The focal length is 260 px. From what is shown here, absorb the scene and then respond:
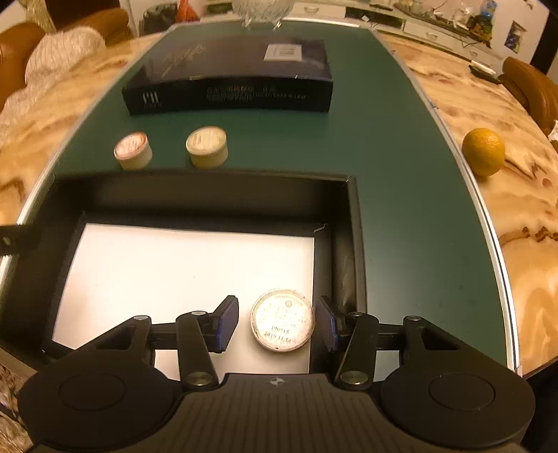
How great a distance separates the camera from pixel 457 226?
221 mm

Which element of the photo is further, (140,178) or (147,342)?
(140,178)

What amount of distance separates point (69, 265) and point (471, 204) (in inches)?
16.40

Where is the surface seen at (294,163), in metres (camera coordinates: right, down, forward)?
(0.015, -0.062, 0.255)

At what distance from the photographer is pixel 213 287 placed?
7.38 inches

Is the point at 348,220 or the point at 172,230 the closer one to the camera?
the point at 348,220

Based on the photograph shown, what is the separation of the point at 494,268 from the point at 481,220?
0.056 m

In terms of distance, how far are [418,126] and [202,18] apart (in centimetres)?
192.5

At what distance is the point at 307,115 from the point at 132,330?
291 mm

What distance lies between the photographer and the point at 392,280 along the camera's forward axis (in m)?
0.194

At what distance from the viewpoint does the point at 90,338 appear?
158 mm

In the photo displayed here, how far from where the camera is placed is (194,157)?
237mm

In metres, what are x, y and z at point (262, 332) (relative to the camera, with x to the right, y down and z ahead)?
(-0.010, 0.062, 0.148)

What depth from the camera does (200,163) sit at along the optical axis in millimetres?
242

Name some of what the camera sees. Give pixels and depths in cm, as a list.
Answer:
- dark flat book-like box [233,77]: 26.5 cm
- orange [483,150]: 24.2 cm

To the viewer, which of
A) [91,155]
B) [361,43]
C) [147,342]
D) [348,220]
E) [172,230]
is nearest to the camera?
[147,342]

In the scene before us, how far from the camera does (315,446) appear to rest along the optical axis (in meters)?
0.035

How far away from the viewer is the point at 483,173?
0.852 feet
